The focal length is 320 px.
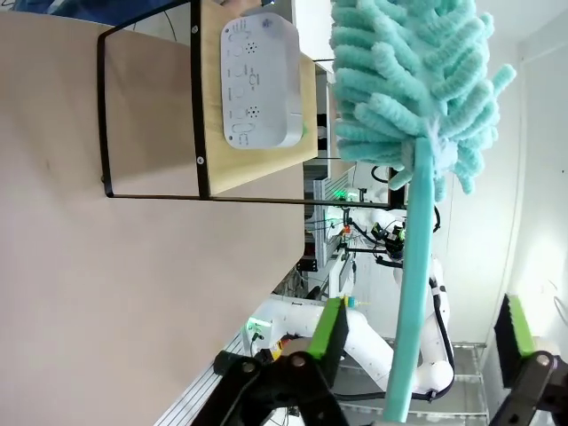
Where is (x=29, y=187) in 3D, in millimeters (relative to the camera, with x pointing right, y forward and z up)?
(-297, 277, 48)

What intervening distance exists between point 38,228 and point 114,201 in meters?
0.174

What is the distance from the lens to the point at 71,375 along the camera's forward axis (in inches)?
13.05

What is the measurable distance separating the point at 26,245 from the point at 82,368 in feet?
0.657

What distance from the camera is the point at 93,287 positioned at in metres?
0.410

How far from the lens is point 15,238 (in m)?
0.257

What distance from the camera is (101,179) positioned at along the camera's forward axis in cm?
42.4

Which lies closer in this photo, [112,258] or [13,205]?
[13,205]

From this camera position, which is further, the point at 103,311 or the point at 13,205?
the point at 103,311

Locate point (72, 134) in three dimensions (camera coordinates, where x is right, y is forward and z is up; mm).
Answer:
(-292, 346, 127)

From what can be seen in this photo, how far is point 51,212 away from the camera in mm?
318

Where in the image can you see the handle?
[410,294]

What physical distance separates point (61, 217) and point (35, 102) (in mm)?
152

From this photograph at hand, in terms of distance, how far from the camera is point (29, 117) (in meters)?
0.260

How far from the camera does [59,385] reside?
0.304 m

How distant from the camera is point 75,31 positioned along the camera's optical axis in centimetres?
29.6

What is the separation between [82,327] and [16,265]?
0.156 metres

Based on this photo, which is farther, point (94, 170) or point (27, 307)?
point (94, 170)
